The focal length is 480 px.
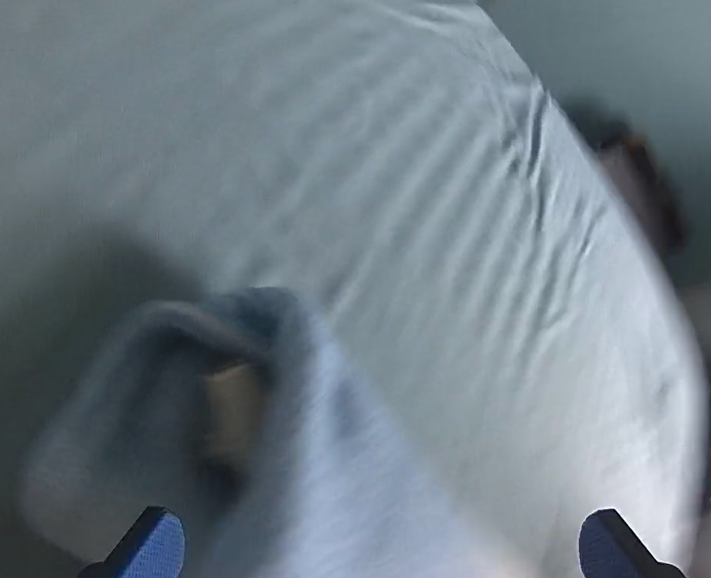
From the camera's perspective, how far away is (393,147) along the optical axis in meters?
0.354

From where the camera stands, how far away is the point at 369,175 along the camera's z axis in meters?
0.327

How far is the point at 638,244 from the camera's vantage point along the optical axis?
717 mm

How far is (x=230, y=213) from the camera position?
0.252 metres

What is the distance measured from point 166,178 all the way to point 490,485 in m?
0.305

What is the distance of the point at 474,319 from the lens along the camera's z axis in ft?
1.194

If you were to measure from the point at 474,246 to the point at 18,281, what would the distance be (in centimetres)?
32.9

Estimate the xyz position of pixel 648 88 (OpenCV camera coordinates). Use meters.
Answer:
(0.818, -0.620, 1.103)

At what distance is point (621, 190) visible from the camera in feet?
4.254

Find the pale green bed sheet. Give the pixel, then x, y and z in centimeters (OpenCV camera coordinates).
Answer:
(144, 68), at (-12.2, -13.3, 23.7)

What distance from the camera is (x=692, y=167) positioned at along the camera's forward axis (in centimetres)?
118.5

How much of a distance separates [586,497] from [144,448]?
44.5 cm

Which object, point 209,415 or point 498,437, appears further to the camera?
point 498,437

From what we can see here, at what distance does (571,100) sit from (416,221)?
1.211 meters

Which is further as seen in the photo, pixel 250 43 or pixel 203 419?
pixel 250 43

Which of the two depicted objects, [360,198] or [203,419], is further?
[360,198]

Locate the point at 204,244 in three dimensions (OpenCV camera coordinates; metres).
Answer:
(-0.078, -0.025, 0.238)

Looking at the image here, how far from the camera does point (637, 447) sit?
1.798 ft
